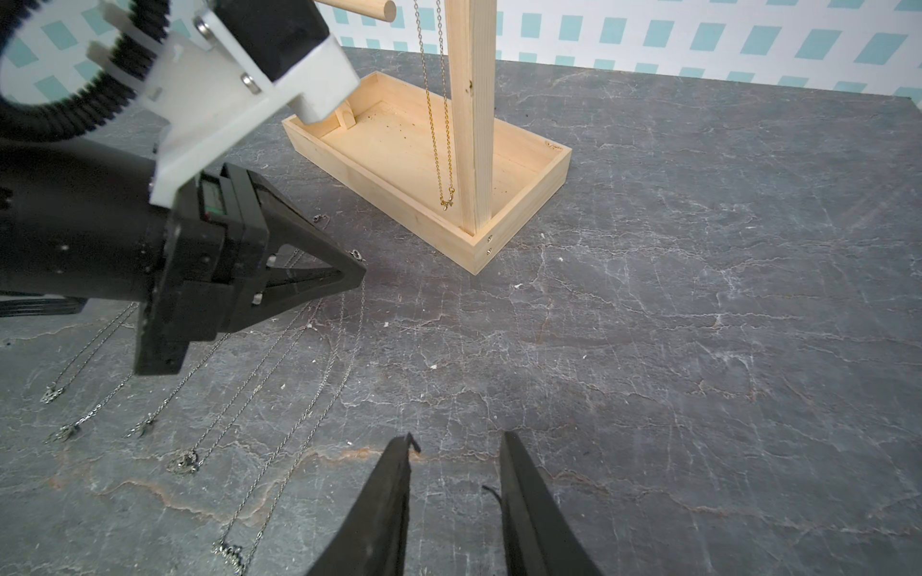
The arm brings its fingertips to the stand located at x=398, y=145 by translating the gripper 7.4 cm to the left, 4.7 cm up and 37.0 cm forward.
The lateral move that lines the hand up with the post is 0.9 cm to the right.
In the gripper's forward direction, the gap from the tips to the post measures 16.2 cm.
